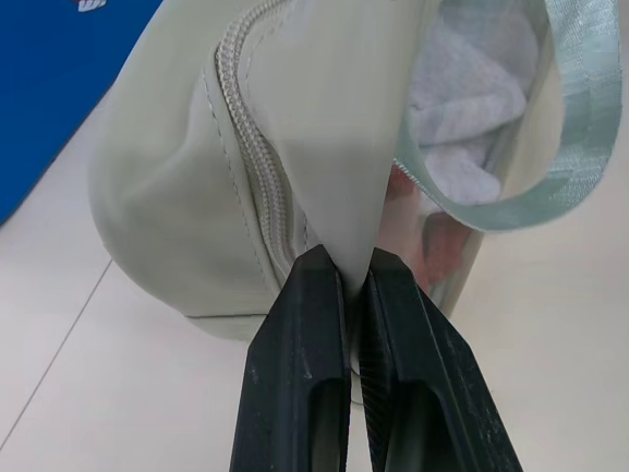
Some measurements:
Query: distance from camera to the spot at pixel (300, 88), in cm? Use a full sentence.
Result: In camera coordinates, the spot at pixel (300, 88) has a depth of 8.0 cm.
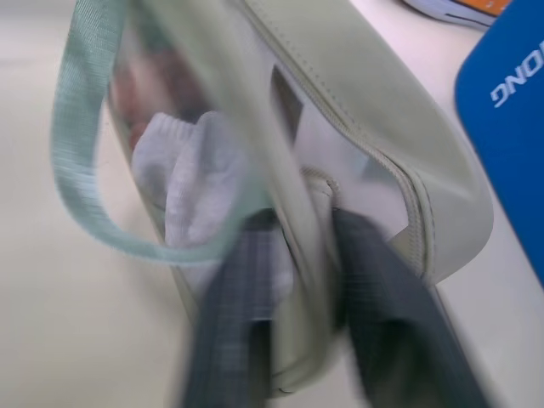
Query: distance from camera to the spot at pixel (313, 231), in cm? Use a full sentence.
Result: In camera coordinates, the spot at pixel (313, 231) has a depth of 7.9 cm.
